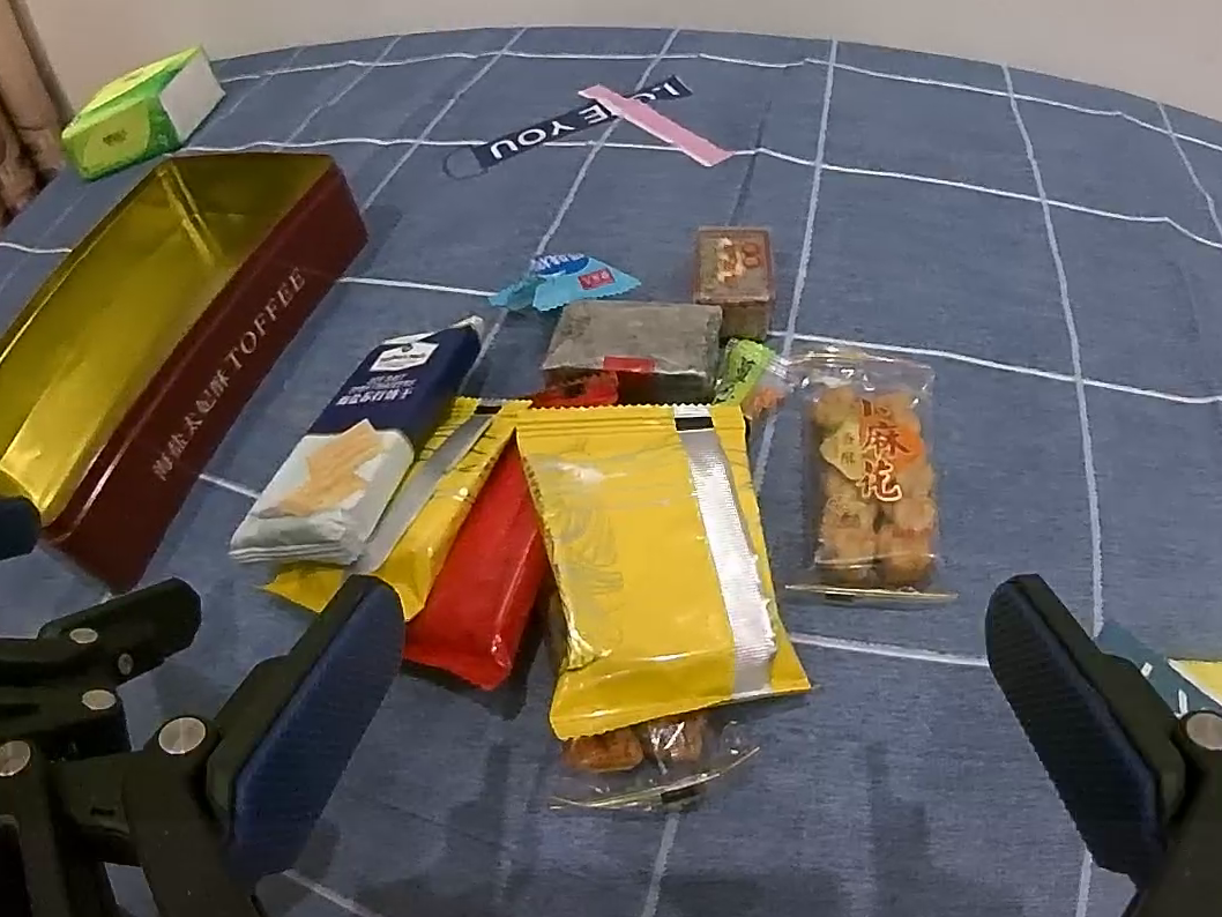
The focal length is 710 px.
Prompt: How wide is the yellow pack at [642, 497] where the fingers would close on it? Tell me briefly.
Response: It measures about 59 mm.

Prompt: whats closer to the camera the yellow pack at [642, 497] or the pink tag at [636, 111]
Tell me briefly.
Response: The yellow pack, by the look of it.

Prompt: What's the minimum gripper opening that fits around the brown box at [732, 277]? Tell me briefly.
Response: It measures about 32 mm.

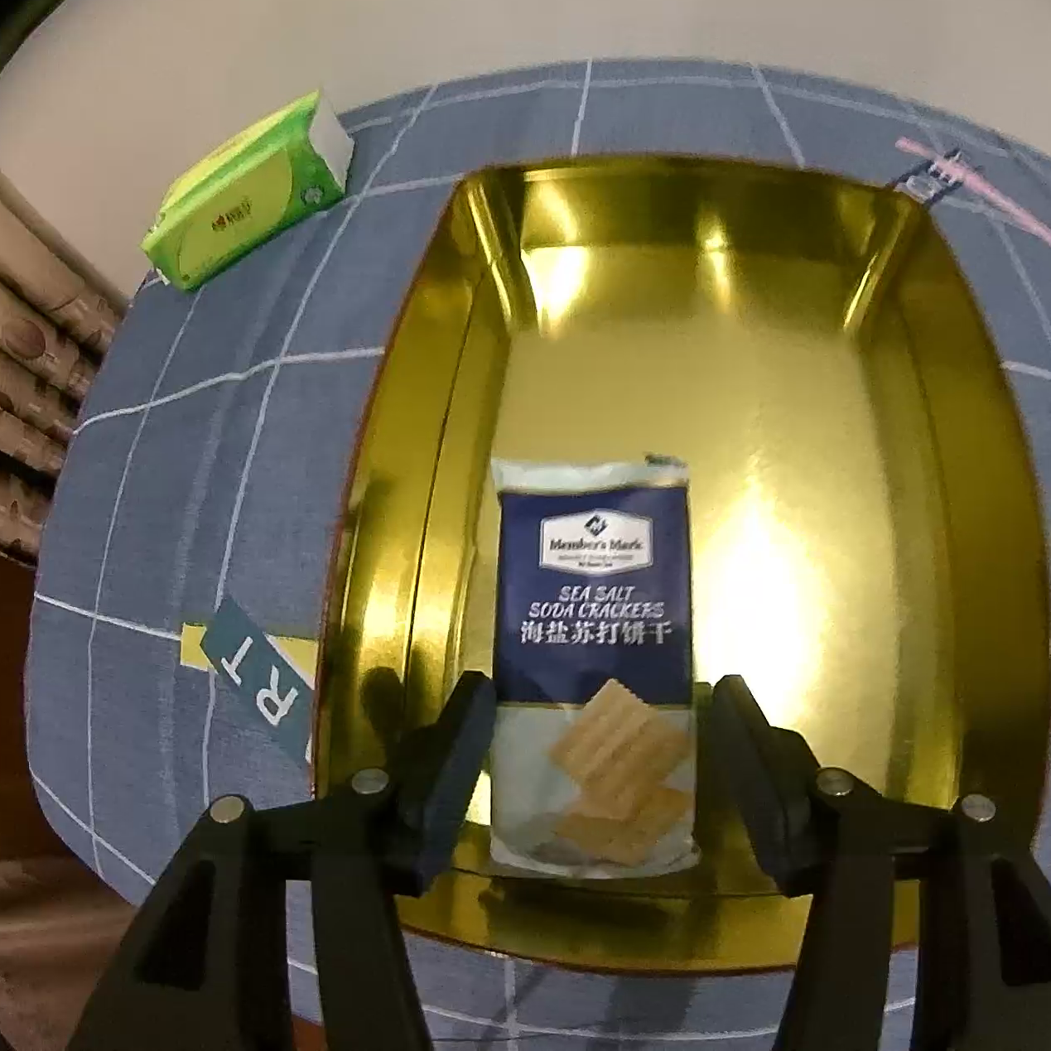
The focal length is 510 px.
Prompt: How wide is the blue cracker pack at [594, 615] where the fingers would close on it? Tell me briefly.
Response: It measures about 51 mm.

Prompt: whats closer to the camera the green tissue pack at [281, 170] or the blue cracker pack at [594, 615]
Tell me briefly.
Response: The blue cracker pack, by the look of it.

